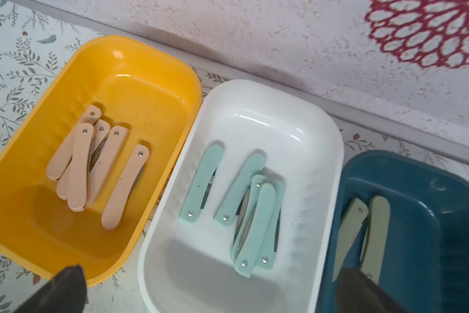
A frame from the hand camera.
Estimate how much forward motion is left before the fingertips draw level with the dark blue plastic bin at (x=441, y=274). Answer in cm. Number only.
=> 14.5
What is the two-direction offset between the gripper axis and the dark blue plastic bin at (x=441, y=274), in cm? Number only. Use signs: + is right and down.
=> 26.5, 18.5
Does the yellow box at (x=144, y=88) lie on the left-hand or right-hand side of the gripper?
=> left
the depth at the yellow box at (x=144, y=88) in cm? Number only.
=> 37.7
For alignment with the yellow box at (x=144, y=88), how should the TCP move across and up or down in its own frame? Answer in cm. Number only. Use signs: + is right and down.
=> -9.7, 2.9
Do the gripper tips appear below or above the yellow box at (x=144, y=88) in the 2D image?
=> below
